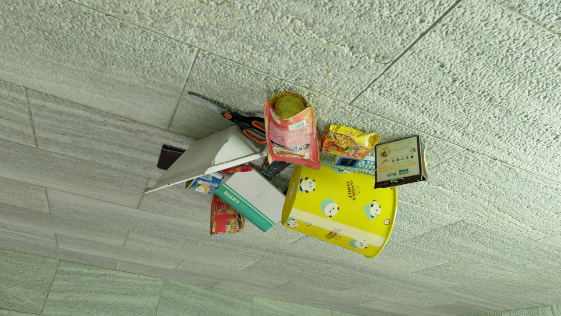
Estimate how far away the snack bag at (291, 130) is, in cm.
90.1
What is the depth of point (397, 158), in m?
0.921
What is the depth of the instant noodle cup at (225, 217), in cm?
137.3
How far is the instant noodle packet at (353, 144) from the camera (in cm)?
96.6
